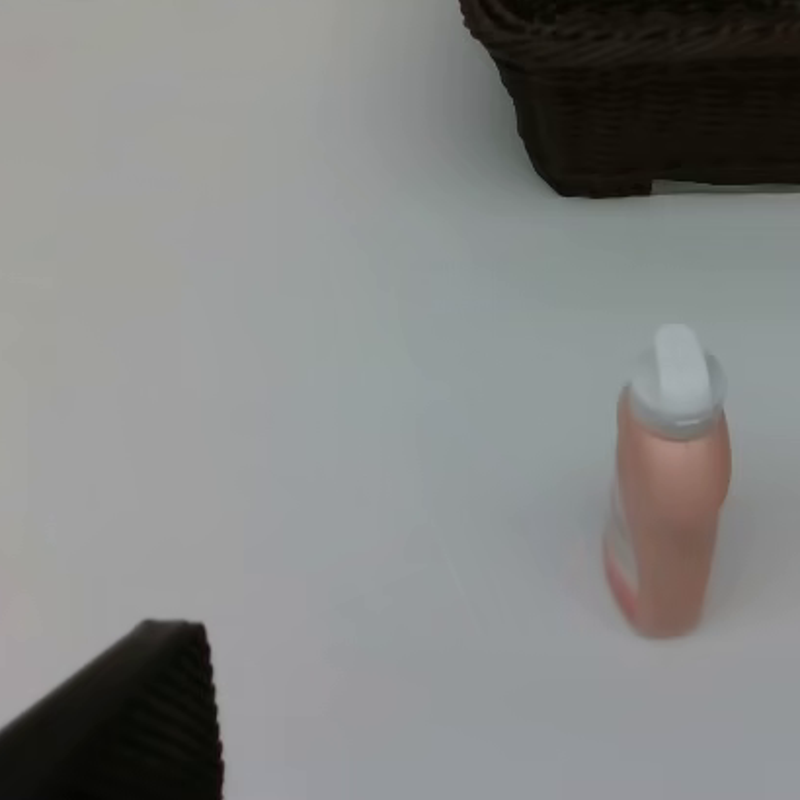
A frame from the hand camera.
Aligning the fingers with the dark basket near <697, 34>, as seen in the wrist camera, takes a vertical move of 0.5 in up.
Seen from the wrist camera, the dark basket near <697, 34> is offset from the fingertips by 1.9 in right.
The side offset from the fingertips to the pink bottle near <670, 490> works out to 1.1 in right.
